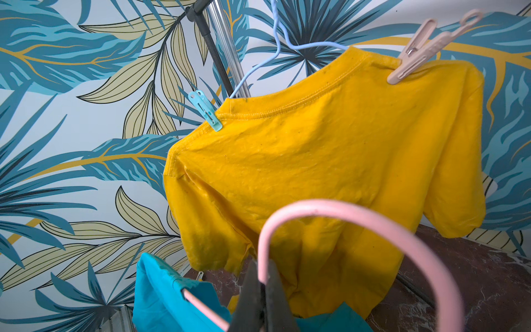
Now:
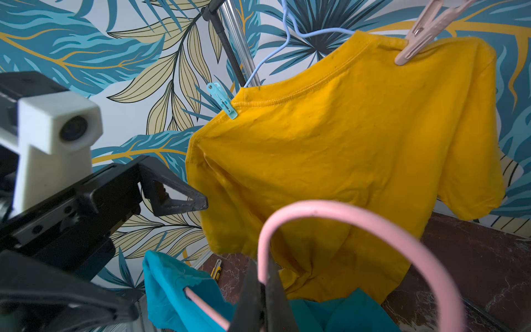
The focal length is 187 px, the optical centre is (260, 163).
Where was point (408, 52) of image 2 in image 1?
[401, 72]
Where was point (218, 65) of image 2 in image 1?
[204, 67]
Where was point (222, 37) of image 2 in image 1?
[208, 40]
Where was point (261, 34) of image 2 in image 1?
[250, 38]
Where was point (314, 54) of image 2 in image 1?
[303, 62]
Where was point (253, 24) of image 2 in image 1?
[241, 27]
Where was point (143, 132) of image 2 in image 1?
[119, 135]
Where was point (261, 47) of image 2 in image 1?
[249, 51]
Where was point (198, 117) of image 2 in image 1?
[181, 121]
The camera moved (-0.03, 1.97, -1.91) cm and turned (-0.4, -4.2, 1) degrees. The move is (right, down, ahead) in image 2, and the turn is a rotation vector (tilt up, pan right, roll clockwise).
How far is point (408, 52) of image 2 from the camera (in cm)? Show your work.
Match in image 1: (401, 72)
Lens distortion: small, but non-square pixels can throw off triangulation
Depth ≈ 21.0 cm
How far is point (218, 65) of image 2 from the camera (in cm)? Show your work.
Match in image 1: (204, 67)
Lens distortion: small, but non-square pixels can throw off triangulation
Depth ≈ 68.5 cm
